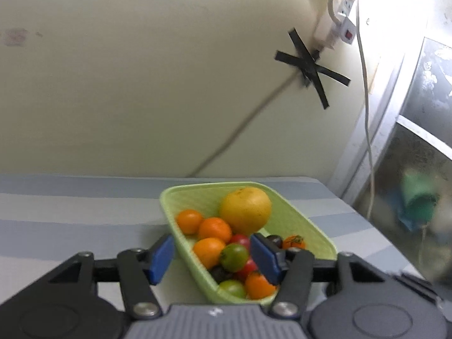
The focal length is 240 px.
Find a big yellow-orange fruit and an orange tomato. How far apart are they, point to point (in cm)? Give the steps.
Big yellow-orange fruit: pixel (245, 208), depth ~ 27.6 cm
Orange tomato: pixel (189, 219), depth ~ 27.1 cm
Difference across the image ~ 6.7 cm
Depth difference = 27.6 - 27.1 = 0.5 cm
Distance = sqrt(difference across the image**2 + depth difference**2) = sqrt(6.7**2 + 0.5**2) = 6.7 cm
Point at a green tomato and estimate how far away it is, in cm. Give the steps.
Pixel: (233, 255)
Edge pixels: (225, 269), (241, 245)
Apparent size = sqrt((241 - 225)**2 + (269 - 245)**2) = 29 px
True size ~ 2.7 cm
Depth = focal length * true size / apparent size = 240 * 2.7 / 29 = 22.3 cm
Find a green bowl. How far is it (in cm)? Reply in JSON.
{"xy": [286, 221], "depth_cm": 31.2}
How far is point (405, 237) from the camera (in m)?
0.467
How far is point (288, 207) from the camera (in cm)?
31.3
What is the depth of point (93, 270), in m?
0.077
